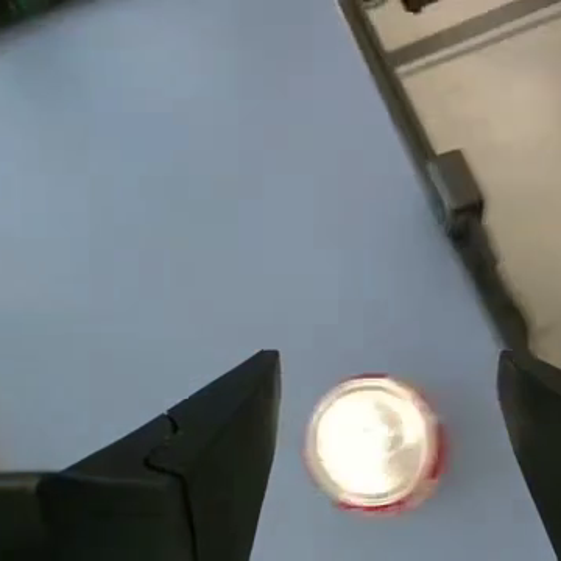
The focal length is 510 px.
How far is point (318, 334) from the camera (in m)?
0.378
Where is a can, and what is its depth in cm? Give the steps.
Pixel: (374, 451)
Edge pixels: (375, 374), (375, 513)
Span in the image = 513 - 374 = 139 px
Physical span ≈ 5.9 cm
Distance = focal length · physical span / span in the image = 510 · 5.9 / 139 = 21.6 cm
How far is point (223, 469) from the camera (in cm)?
7.1
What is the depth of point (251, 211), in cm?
43.2
